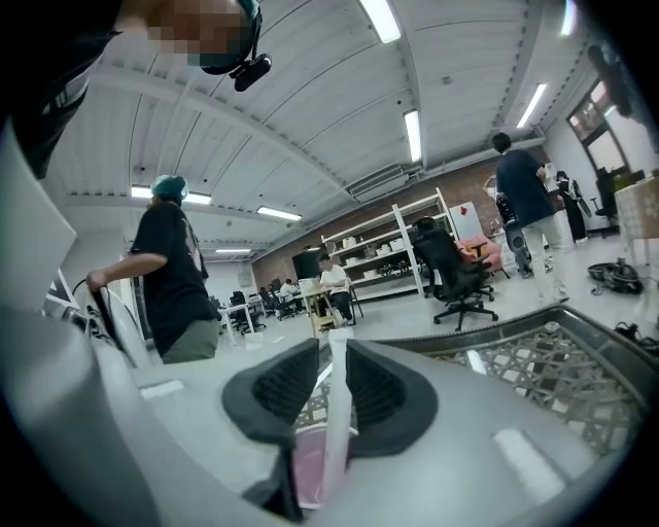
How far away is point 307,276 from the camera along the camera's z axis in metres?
4.32

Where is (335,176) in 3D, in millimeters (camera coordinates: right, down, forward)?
(107, -1889, 3118)

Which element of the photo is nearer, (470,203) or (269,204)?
(470,203)

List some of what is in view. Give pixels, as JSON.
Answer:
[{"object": "straw", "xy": [335, 422]}]

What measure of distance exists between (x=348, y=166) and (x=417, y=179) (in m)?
1.78

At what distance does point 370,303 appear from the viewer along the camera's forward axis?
142.61 inches

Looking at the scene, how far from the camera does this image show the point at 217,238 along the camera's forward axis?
4233 millimetres

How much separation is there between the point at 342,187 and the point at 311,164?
3.685ft

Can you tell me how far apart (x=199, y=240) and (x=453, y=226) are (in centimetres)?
656.4

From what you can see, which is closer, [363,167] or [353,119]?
[353,119]

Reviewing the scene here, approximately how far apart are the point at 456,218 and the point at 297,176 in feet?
10.81

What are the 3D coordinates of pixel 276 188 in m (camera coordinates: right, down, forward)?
(-1.130, -1.564, 2.984)

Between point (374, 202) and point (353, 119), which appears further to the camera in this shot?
point (374, 202)

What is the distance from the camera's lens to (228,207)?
2986 millimetres

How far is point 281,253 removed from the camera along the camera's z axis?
564.3 cm

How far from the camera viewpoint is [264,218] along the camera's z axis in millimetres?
3880

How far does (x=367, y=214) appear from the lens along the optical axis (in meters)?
4.13

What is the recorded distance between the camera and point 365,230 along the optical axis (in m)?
4.05
